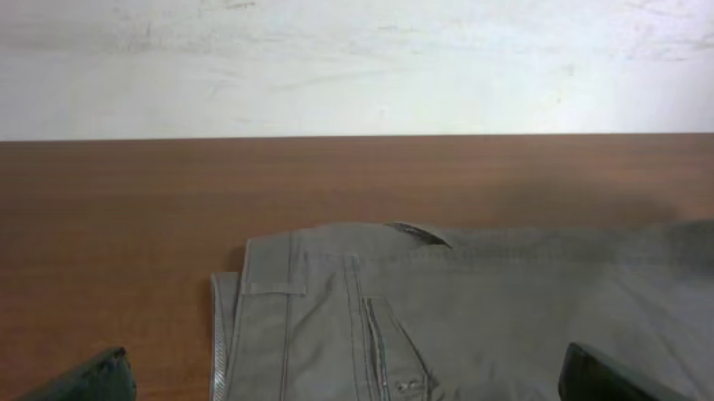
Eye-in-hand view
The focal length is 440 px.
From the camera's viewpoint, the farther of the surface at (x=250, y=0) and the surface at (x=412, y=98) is the surface at (x=412, y=98).
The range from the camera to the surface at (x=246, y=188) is 19.4 inches.
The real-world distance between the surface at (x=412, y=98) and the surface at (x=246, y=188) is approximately 10.5 inches.
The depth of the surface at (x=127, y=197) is 18.2 inches.
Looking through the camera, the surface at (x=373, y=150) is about 23.3 inches away.
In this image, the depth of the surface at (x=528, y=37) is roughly 23.4 inches.
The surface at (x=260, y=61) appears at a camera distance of 22.1 inches.
